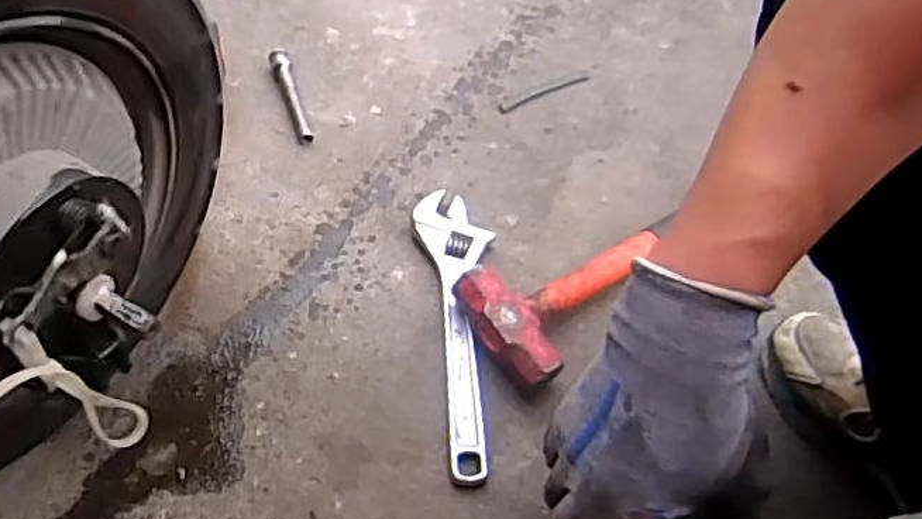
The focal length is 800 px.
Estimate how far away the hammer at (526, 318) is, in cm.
70.6
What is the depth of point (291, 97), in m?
0.844
